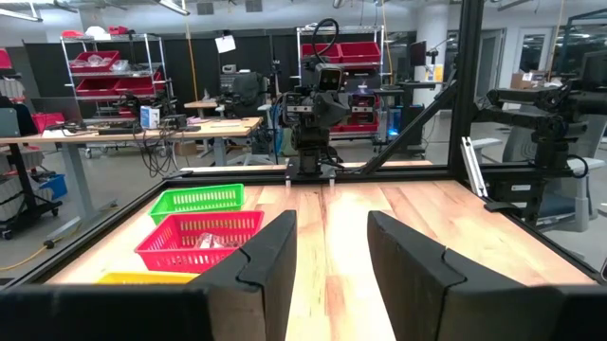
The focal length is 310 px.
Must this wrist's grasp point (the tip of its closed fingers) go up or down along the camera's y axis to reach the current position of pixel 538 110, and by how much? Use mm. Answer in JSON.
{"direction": "up", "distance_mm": 170}

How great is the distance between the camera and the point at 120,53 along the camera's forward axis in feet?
15.538

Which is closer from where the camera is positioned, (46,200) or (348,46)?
(46,200)

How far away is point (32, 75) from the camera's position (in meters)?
4.684

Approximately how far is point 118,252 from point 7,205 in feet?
9.044

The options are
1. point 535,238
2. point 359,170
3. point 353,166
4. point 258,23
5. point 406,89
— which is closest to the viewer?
point 535,238

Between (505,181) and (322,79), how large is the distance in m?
0.517

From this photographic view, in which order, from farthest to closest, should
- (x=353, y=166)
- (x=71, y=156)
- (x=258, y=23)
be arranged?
(x=258, y=23), (x=71, y=156), (x=353, y=166)

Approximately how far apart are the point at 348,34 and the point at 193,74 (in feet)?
8.205

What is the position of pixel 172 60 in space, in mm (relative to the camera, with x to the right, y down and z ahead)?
(-2115, -1789, 4824)

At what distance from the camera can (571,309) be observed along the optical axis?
3.5 centimetres

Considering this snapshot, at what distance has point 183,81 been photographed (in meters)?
4.927

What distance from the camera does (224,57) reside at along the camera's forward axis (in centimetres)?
474.9

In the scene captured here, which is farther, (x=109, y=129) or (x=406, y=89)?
(x=406, y=89)

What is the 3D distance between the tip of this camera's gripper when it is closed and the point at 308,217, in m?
0.482

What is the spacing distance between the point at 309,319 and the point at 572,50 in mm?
5833

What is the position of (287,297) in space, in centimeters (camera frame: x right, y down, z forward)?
(-0.5, 3.6, 8.8)

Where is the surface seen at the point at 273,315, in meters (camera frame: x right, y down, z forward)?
(-0.007, 0.033, 0.070)

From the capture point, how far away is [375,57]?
14.010ft

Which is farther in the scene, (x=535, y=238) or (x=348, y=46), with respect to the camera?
(x=348, y=46)

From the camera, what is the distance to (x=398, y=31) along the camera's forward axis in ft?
14.617

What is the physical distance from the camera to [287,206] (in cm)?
63.6

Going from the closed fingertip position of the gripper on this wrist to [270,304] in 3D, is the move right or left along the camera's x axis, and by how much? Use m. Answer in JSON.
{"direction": "left", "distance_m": 0.018}

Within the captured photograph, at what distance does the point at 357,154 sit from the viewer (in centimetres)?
423.6

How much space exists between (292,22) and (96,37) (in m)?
2.973

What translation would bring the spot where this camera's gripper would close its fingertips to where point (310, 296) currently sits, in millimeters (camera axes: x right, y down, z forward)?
(-4, 131, 264)

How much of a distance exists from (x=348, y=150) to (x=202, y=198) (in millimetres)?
3995
